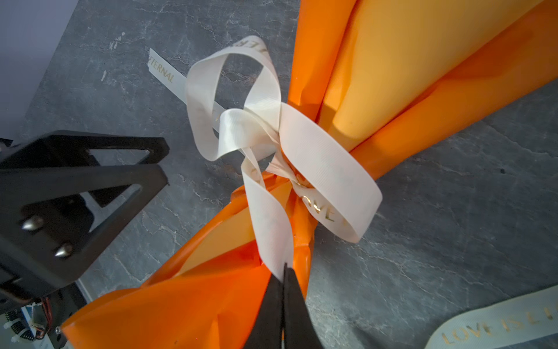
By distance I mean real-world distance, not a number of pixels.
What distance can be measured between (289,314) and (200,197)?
19.1 centimetres

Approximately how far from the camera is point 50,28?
1.193ft

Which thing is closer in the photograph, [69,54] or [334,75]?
[334,75]

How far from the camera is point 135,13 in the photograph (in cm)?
30.2

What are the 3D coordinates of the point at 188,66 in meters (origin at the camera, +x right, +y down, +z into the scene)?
(-0.122, -0.125, 0.256)

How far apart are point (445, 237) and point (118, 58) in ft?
1.516

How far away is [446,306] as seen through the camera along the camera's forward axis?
14.8cm

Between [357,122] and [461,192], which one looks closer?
[357,122]

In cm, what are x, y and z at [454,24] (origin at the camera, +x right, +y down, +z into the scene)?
(8.3, -6.4, 9.4)

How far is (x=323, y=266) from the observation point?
0.179m

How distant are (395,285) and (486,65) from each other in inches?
6.06

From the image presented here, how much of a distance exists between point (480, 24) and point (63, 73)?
1.832ft

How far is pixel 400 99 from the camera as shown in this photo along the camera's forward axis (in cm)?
11.1

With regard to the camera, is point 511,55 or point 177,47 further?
point 177,47

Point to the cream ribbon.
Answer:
[320, 160]

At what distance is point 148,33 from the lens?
0.944 feet

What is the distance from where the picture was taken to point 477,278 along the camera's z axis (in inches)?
5.68

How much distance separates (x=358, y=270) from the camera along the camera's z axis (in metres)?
0.169
